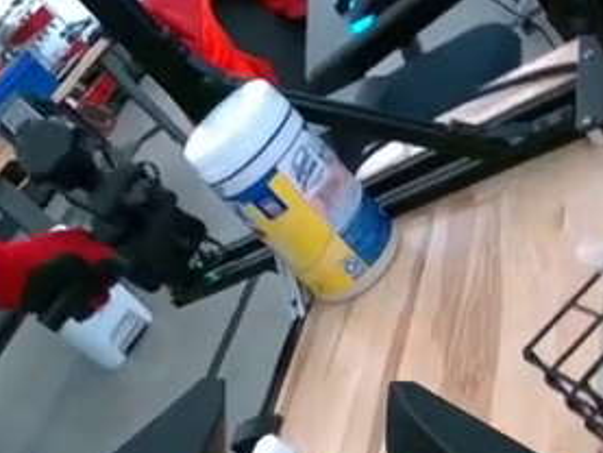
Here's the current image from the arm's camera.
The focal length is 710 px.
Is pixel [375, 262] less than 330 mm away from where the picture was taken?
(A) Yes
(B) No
(B) No
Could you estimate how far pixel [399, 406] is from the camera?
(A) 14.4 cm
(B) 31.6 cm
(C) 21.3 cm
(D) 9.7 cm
(D) 9.7 cm
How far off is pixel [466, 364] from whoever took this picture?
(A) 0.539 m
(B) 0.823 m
(A) 0.539 m
